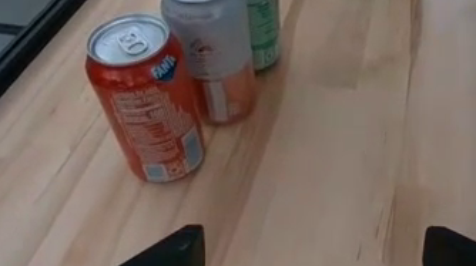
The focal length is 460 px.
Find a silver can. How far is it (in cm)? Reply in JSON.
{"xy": [205, 10], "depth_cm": 32.7}
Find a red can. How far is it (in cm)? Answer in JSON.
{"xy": [141, 81], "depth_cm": 29.1}
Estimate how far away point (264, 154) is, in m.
0.39
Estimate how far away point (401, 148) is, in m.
0.39
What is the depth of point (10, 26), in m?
2.05
